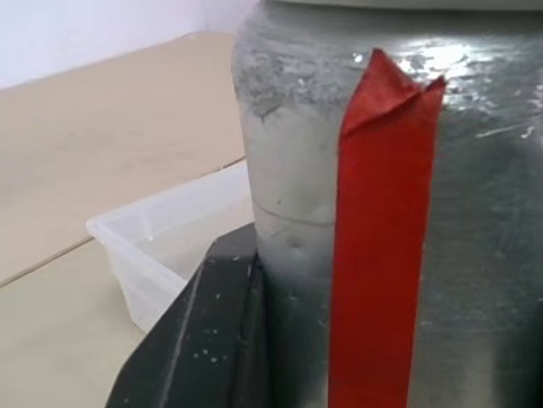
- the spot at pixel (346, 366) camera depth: 6.8 centimetres
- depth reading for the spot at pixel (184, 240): 28.0 centimetres
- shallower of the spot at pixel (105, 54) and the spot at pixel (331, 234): the spot at pixel (331, 234)
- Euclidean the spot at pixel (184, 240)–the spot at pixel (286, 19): 22.0 centimetres
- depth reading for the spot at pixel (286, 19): 6.6 centimetres
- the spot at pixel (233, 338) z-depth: 6.7 centimetres
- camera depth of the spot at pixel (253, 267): 7.8 centimetres
